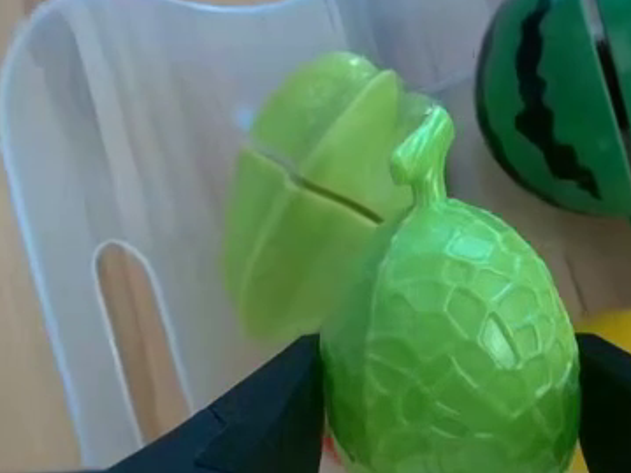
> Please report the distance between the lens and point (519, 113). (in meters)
0.125
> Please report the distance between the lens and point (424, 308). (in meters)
0.084
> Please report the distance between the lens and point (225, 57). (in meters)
0.195
